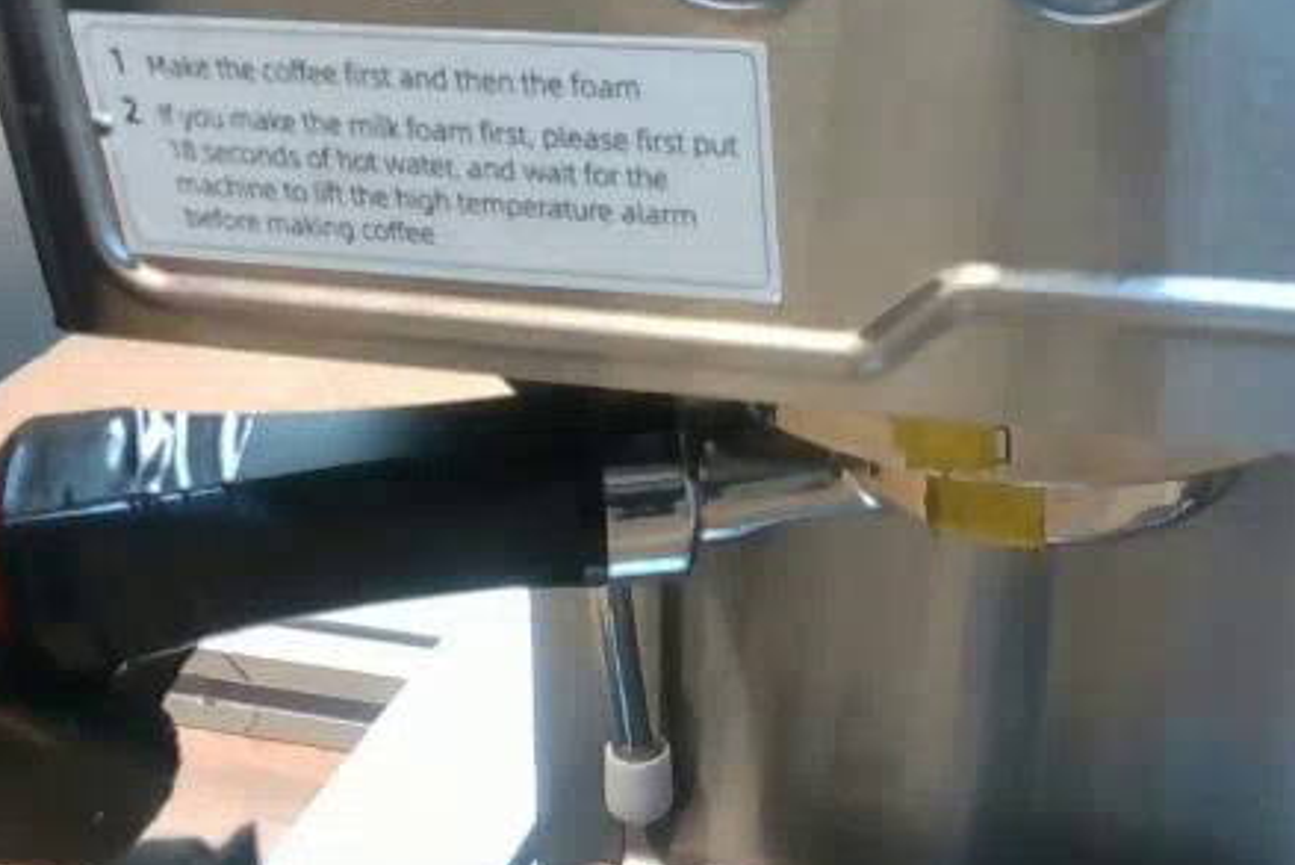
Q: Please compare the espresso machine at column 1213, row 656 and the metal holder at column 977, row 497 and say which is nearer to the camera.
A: the metal holder
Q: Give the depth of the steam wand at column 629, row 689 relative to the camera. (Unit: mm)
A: 335 mm
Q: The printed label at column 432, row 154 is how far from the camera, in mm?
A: 171 mm
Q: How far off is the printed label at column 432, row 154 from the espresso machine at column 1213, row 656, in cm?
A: 18 cm
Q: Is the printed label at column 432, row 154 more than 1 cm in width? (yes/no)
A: yes
